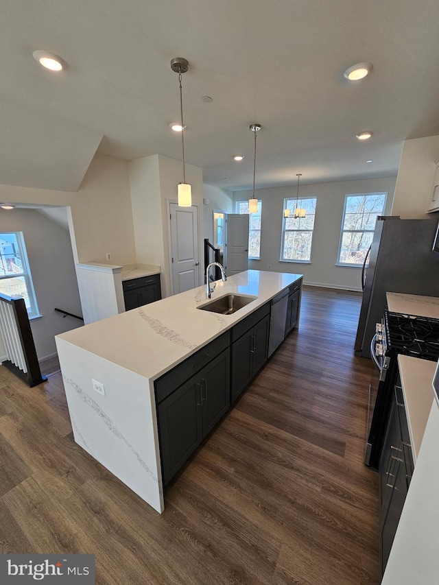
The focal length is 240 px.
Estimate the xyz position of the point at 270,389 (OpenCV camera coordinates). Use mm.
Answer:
(539, 1021, 2504)

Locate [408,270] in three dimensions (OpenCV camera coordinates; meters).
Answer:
(2.14, -0.25, 2.68)

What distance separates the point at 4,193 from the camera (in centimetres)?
273

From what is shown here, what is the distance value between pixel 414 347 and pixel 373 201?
5712 millimetres

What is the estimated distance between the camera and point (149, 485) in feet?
4.60

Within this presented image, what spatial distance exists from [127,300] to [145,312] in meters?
1.77

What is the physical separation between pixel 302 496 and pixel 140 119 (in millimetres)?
3551

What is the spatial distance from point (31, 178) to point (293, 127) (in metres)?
3.16

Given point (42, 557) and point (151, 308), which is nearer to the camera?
point (42, 557)

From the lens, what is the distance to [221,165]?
4453 mm

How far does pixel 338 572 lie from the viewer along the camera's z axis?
1.18 metres

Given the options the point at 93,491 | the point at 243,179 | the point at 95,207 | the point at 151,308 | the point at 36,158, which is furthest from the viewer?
the point at 243,179

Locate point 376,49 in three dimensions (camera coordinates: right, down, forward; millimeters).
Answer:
(1000, -1550, 1514)

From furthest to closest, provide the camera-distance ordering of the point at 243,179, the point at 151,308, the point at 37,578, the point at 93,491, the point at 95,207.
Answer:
the point at 243,179
the point at 95,207
the point at 151,308
the point at 93,491
the point at 37,578

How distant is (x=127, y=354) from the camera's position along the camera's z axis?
1385mm

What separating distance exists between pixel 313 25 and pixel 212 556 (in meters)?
2.94

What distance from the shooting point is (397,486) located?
1027 millimetres

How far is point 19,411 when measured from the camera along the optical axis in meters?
2.21

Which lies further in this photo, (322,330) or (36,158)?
(322,330)

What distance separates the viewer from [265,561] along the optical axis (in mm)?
1220

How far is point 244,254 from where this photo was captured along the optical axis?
736 cm

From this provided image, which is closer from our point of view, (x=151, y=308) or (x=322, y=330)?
(x=151, y=308)

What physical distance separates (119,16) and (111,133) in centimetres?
180
